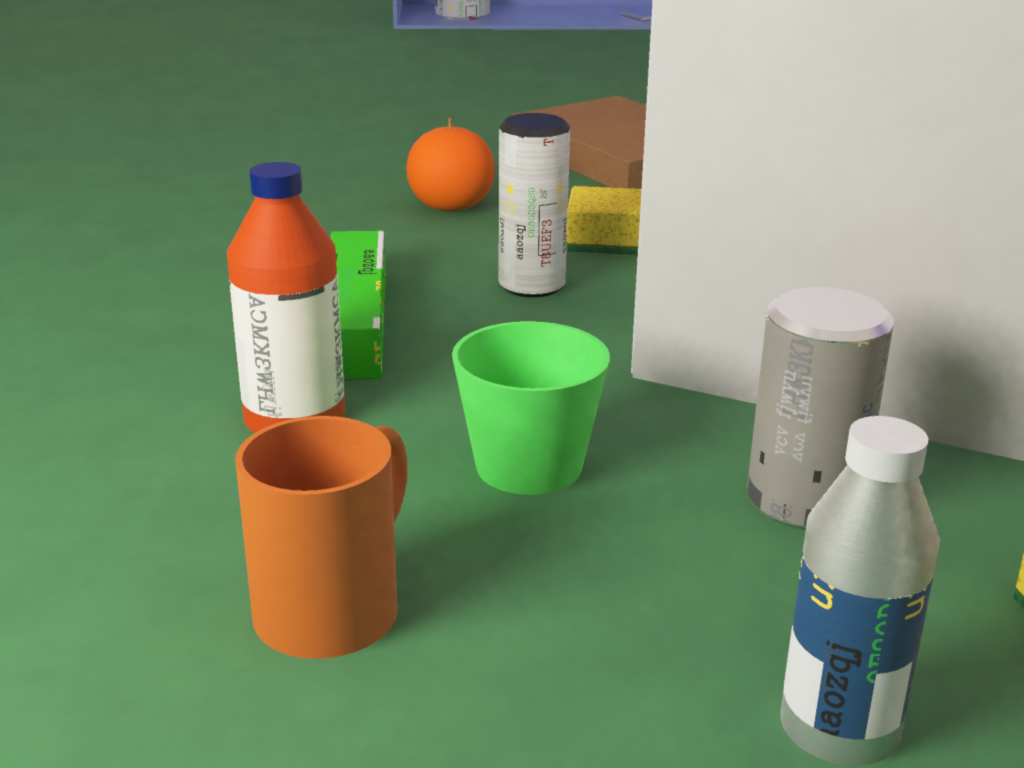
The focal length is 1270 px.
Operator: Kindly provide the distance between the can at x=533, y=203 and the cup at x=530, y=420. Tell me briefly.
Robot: Just about 293 mm.
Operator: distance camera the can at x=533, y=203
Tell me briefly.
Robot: About 950 mm from the camera.
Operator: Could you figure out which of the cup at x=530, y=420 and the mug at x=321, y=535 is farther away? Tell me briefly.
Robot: The farther one is the cup.
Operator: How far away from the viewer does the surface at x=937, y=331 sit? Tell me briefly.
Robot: Around 764 mm.
